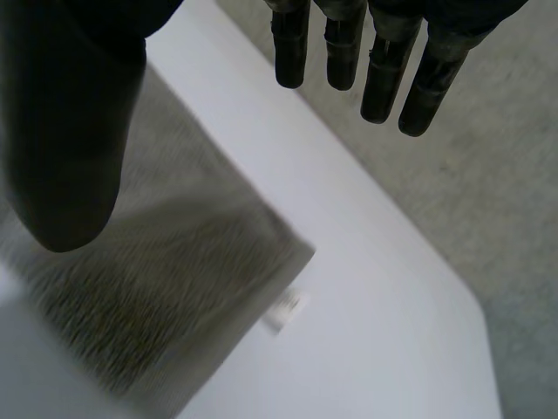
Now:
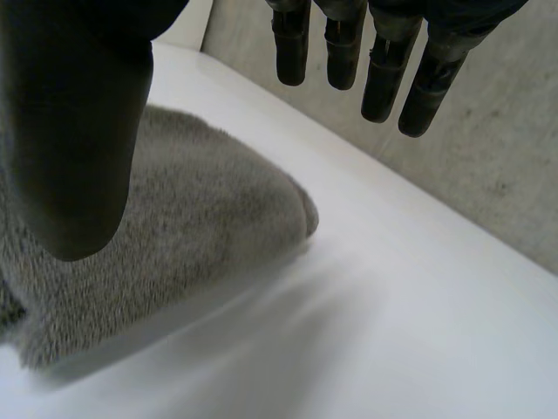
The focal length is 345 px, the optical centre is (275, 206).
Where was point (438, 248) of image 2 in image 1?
[276, 128]
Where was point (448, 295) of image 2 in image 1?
[263, 159]
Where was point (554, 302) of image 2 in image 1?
[359, 193]
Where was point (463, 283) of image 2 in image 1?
[284, 157]
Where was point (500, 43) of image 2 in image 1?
out of view
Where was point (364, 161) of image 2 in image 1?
[241, 42]
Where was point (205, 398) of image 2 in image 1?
out of view
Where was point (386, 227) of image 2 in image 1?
[231, 96]
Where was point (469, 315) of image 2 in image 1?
[274, 176]
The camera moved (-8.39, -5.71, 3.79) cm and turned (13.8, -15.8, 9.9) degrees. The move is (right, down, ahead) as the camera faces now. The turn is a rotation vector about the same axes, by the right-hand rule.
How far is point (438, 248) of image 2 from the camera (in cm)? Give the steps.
In image 1: (276, 128)
Lens distortion: small
With the camera's turn undone = (276, 128) rotated by (-13.8, 15.8, -9.9) degrees = (366, 204)
Shift in x = 366 − 438 = -72 px
Pixels from centre = 366 − 275 = 91 px
Depth = (focal length × move right − pixels from centre × move ahead) / shift = (345 × (-8.39) − 91 × 3.79) / (-72) = (-2894.55 − 344.89) / (-72) = -3239.44 / (-72) = 45.0 cm
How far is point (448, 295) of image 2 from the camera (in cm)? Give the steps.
In image 1: (263, 159)
Lens distortion: small
With the camera's turn undone = (263, 159) rotated by (-13.8, 15.8, -9.9) degrees = (359, 237)
Shift in x = 359 − 448 = -89 px
Pixels from centre = 359 − 275 = 84 px
Depth = (focal length × move right − pixels from centre × move ahead) / shift = (345 × (-8.39) − 84 × 3.79) / (-89) = (-2894.55 − 318.36) / (-89) = -3212.91 / (-89) = 36.1 cm
